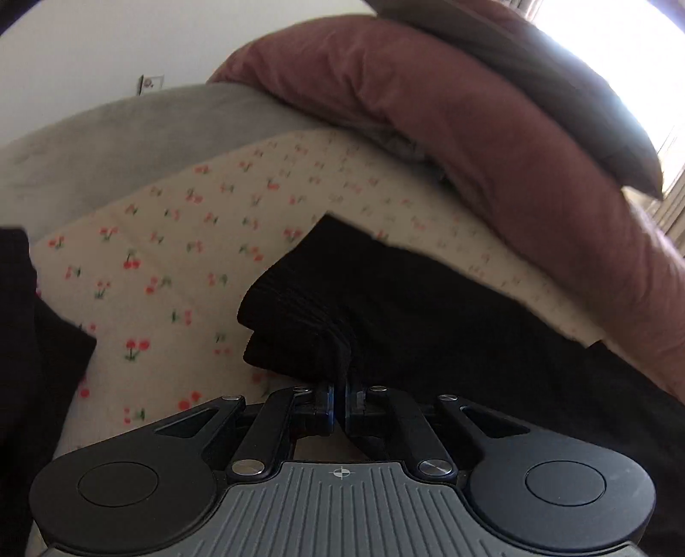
Prompt: What distance separates pixel <81, 208> from the camera? In millimetres, please. Just the number.
Response: 188

Prompt: Find the difference in distance from the camera, the bulky mauve duvet near <492, 142> versus the cherry-print sheet near <171, 257>. In millimetres, please. Just the number.
Response: 136

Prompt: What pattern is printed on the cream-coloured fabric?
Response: Small red cherries

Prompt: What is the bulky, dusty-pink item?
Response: It is a piece of soft, padded bedding.

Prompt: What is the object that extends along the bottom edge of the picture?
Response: It is a dark mechanical gripper.

